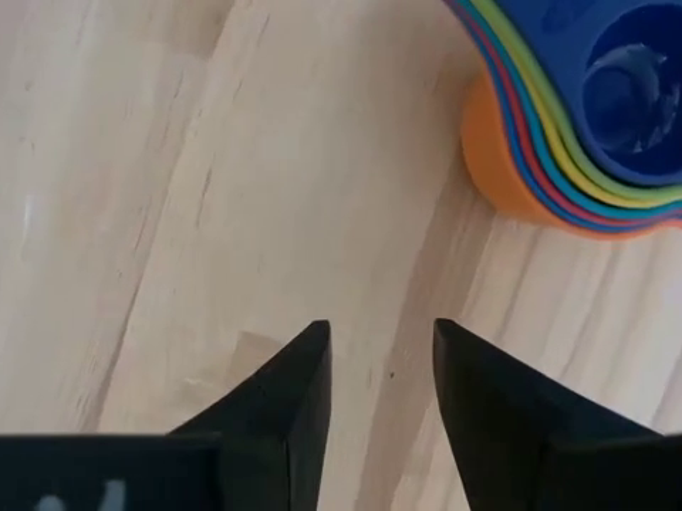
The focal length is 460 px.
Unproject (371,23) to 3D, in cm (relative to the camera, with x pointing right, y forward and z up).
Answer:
(1.3, 19.4, 9.8)

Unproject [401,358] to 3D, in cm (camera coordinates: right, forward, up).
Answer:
(2.8, 21.3, -4.7)

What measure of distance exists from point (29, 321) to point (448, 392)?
0.595 feet

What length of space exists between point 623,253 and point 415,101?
0.123 m

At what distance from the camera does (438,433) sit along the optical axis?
22.0 cm

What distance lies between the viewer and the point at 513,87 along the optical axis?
140mm

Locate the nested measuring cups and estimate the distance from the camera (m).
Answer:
(610, 128), 0.151 m

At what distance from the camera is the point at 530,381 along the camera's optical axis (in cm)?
7.4

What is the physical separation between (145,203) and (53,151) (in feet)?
0.135

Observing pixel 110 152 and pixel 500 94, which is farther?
pixel 110 152

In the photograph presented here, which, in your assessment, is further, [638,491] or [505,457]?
[505,457]

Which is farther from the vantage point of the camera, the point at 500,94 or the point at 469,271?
the point at 469,271

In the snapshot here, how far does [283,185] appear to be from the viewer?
198 millimetres

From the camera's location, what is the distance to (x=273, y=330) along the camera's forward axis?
20.5 centimetres

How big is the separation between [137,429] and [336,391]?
0.089 metres

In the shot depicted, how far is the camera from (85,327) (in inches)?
7.68

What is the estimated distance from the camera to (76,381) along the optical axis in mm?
198

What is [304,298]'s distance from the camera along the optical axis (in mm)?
205
